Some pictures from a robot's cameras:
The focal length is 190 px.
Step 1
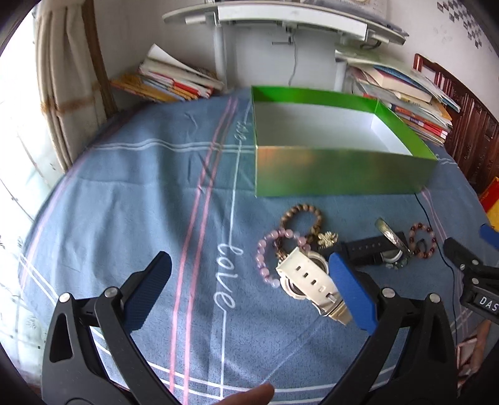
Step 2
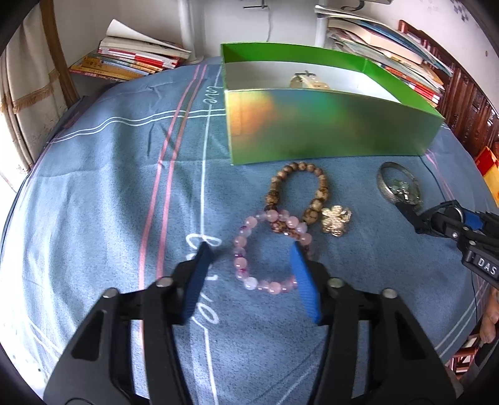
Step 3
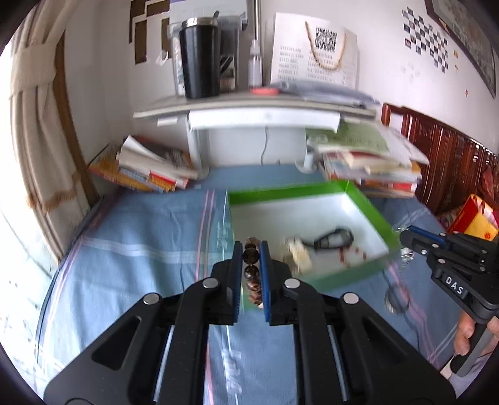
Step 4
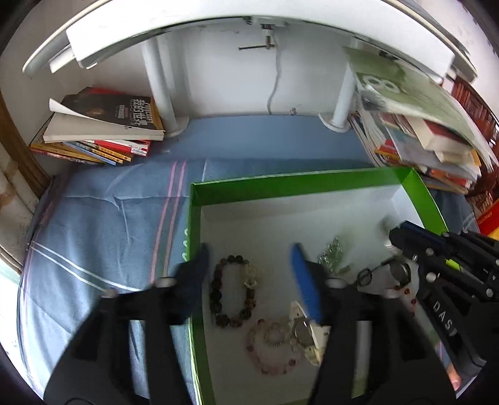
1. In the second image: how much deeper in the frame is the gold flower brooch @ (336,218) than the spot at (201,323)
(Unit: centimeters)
2.8 cm
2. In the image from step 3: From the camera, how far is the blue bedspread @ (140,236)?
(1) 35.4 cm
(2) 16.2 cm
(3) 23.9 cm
1
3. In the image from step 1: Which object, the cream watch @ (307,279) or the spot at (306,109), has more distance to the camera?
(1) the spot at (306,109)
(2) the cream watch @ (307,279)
1
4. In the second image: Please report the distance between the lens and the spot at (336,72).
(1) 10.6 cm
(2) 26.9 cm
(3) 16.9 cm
2
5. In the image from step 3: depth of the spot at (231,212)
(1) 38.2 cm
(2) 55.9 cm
1
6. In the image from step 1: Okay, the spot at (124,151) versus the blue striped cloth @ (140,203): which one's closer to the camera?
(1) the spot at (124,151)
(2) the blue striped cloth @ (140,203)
2
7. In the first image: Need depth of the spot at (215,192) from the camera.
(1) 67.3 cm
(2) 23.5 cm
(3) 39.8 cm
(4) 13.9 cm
2
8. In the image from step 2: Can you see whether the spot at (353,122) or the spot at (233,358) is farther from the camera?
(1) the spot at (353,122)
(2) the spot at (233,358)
1
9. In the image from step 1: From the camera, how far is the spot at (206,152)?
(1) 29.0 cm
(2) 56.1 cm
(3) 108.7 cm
1
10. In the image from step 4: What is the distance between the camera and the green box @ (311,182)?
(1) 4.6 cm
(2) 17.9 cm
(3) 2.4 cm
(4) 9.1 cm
2
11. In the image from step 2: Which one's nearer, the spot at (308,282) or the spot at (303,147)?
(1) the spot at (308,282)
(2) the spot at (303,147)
1
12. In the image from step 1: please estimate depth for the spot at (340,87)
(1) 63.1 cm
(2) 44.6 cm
2
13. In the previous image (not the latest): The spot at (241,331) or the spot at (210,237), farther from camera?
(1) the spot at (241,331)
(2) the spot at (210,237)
2
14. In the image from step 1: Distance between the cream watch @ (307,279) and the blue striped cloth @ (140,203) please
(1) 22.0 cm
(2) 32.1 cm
1
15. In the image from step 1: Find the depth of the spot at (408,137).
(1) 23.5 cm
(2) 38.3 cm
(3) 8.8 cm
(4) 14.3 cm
1
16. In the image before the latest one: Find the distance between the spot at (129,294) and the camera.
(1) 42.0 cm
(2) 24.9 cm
2
